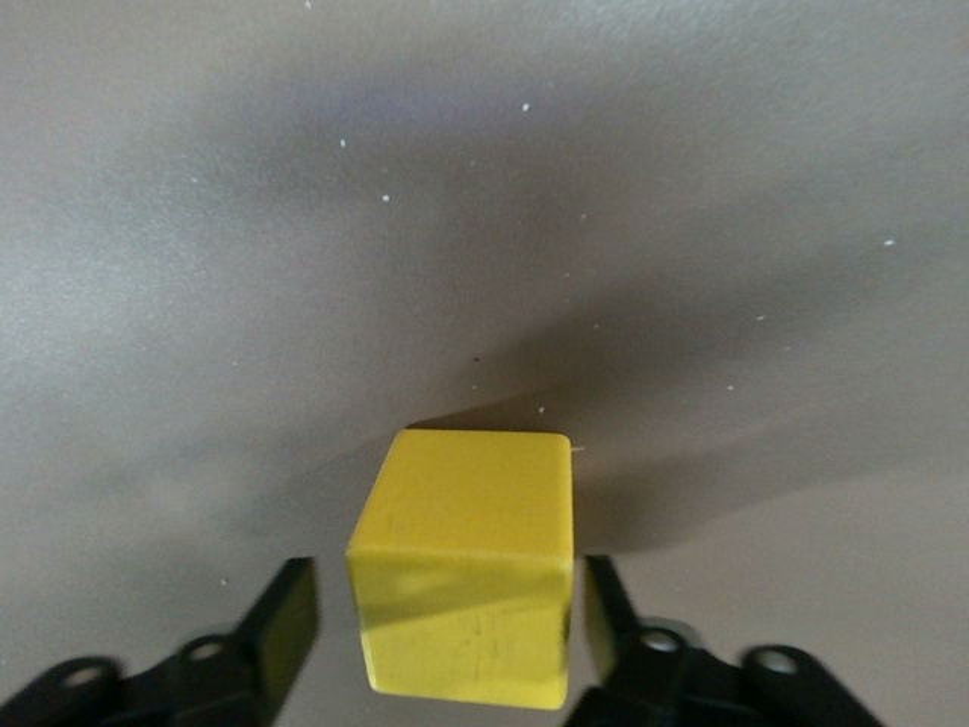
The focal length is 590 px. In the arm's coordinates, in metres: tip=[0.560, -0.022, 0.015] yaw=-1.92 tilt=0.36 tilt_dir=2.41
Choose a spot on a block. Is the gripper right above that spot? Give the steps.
Block: pixel (459, 553)
Where the gripper would land: (449, 579)
Error right in the picture ≈ 0.006 m
Error up in the picture ≈ 0.025 m
Picture right, in the arm's axes = (cos(yaw), sin(yaw)) = (cos(-1.92), sin(-1.92)) = (-0.342, -0.940)
Picture up, in the arm's axes = (-sin(yaw), cos(yaw)) = (0.940, -0.342)
Move = error right * picture right + error up * picture up = 0.006 * (-0.342, -0.940) + 0.025 * (0.940, -0.342) = (0.021, -0.014) m
Goal = tip + move = (0.560, -0.022) + (0.021, -0.014) = (0.581, -0.036) m
Distance to move = sqrt(0.021^2 + (-0.014)^2) = 0.025 m
Lined up (within 0.02 m)? 0.025 >= 0.02, so no
